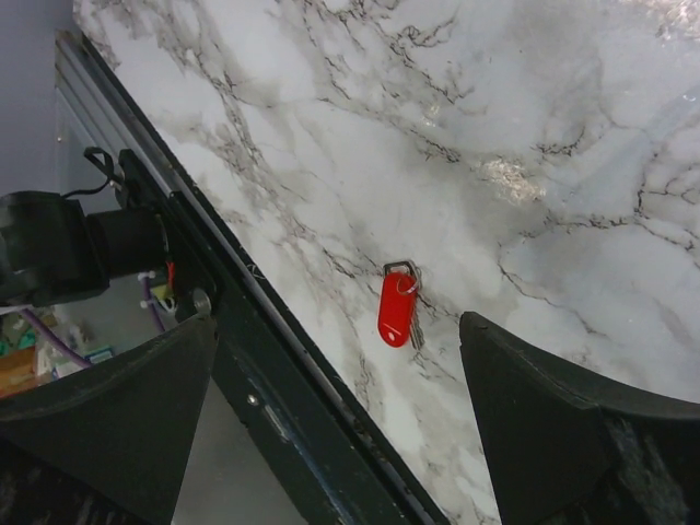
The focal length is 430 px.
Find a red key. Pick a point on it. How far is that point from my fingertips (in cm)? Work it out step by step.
Where the fingertips would meet: pixel (335, 321), depth: about 14.9 cm
Red key: pixel (399, 290), depth: about 24.3 cm
Ahead = object depth - fingertip depth = 24.3 - 14.9 = 9.4 cm
Right of the fingertips: about 3.2 cm
Down from the fingertips: about -0.5 cm
Total distance = sqrt(ahead^2 + right^2 + down^2) = sqrt(9.4^2 + 3.2^2 + (-0.5)^2) = 9.9 cm
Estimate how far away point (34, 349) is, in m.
0.744
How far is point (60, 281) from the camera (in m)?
0.329
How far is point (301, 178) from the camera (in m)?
0.283
